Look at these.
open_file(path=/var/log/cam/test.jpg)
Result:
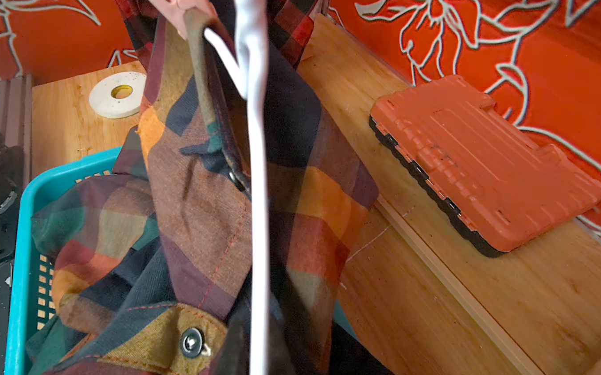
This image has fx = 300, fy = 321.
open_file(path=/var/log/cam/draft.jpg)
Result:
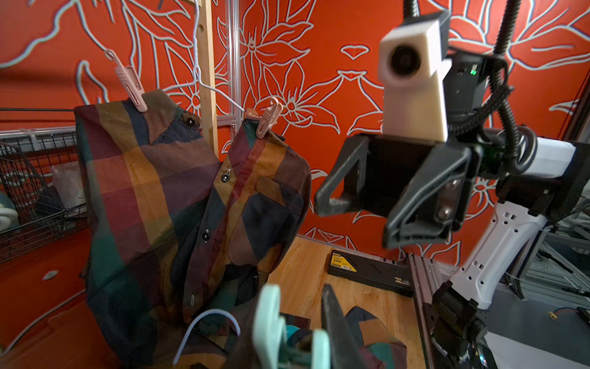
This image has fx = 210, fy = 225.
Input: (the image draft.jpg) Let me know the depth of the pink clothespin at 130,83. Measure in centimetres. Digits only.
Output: 29.0
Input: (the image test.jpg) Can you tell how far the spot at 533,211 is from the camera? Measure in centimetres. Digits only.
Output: 42.9
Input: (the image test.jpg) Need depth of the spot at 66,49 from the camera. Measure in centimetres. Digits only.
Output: 54.5
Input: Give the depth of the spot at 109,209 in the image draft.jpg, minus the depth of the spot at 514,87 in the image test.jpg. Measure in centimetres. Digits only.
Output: -25.0
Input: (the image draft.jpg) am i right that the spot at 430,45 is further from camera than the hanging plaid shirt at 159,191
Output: no
